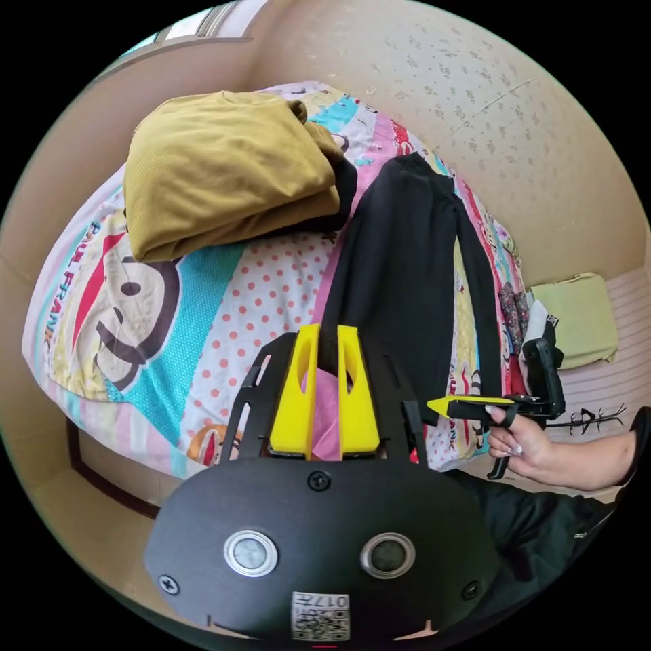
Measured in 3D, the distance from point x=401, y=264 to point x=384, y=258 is 2 inches.
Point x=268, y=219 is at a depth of 9 inches.
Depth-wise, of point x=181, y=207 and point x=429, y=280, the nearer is point x=181, y=207.
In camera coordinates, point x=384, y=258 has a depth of 15 inches.
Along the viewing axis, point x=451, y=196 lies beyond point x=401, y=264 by 9 inches.
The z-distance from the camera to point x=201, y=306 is 9 inches.
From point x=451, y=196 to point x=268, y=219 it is 36 inches.
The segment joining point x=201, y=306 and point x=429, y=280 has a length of 19 inches.
